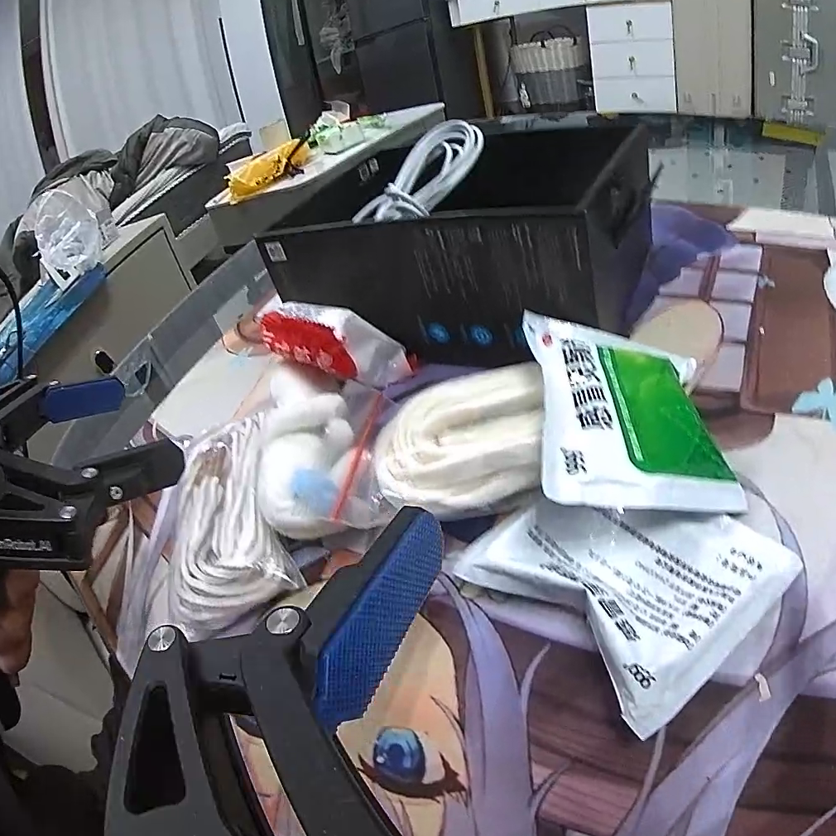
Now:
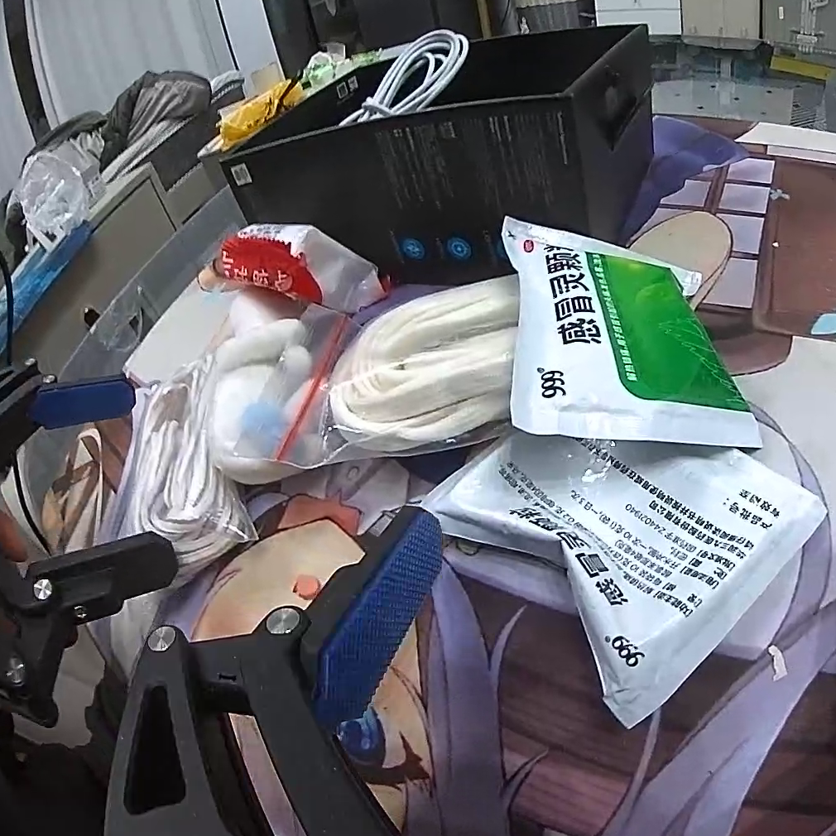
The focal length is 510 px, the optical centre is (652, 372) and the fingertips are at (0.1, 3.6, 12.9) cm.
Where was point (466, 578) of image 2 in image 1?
[498, 622]
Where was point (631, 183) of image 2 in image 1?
[631, 273]
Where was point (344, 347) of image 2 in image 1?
[381, 421]
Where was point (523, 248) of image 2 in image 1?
[543, 342]
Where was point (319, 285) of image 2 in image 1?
[355, 364]
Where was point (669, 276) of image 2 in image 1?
[668, 366]
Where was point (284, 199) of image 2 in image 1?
[314, 278]
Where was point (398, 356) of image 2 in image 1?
[435, 434]
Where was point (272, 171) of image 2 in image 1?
[307, 254]
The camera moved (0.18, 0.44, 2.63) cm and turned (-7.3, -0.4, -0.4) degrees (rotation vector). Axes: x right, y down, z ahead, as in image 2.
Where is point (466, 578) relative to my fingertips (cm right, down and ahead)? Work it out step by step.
Same point in image 1: (498, 622)
Lens distortion: significant, but it mostly cancels in the depth
Corrected for the turn = (498, 622) rotated by (7.3, 0.4, 0.4) degrees = (508, 544)
Disparity in x = 508 - 466 = 42 px
Pixels from centre = 508 - 652 = -144 px
Depth = (focal length × move right - pixels from centre × move ahead) / disparity = (510 × 0.18 - (-144) × 2.63) / 42 = (91.8 - (-378.72)) / 42 = 470.52 / 42 = 11.2 cm
Right of the camera ≈ -4.6 cm
Down from the camera ≈ 5.1 cm
Offset = (right, down, depth) - fingertips = (-4.6, 5.1, 11.2) - (0.1, 3.6, 12.9) = (-4.7, 1.5, -1.7) cm
If I closed now, would that point be between the fingertips? maybe
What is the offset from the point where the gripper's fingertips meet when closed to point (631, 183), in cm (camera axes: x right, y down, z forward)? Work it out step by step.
Same point in image 1: (631, 273)
Lens distortion: too large to triangulate
Depth ≈ 21.0 cm
Right of the camera ≈ -0.9 cm
Down from the camera ≈ -8.2 cm
Offset = (right, down, depth) - fingertips = (-0.9, -8.2, 21.0) - (0.1, 3.6, 12.9) = (-1.0, -11.8, 8.1) cm
If I closed now, would that point be between the fingertips? no
